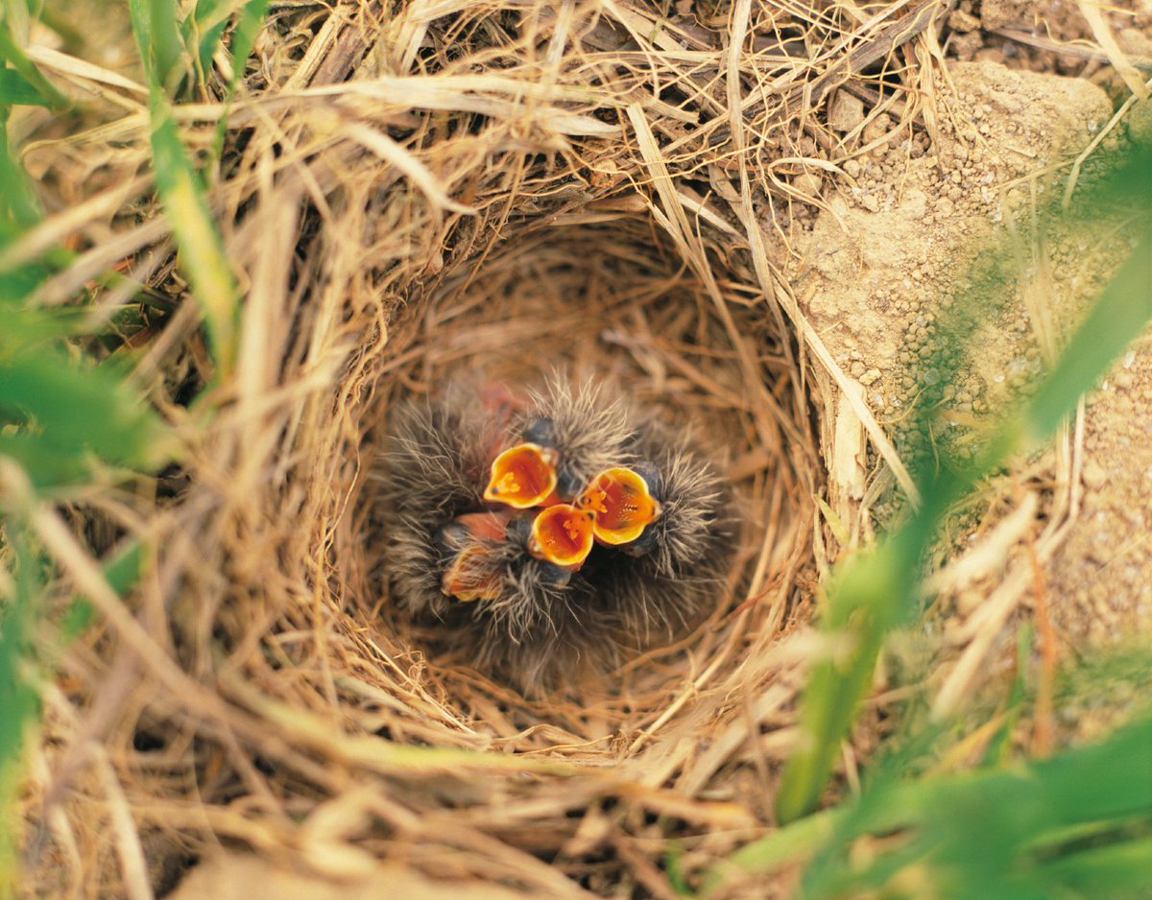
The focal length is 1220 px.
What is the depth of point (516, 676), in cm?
21.7
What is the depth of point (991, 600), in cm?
17.3
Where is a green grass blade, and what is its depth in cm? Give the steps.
Position in the image: (196, 235)
Opposite edges: (155, 92), (230, 368)
Size in the image = sqrt((230 - 155)^2 + (368 - 92)^2) = 286 px
Physical size ≈ 3.7 cm
Distance = focal length * physical size / size in the image = 1220 * 3.7 / 286 = 15.8 cm
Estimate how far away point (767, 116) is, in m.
0.20
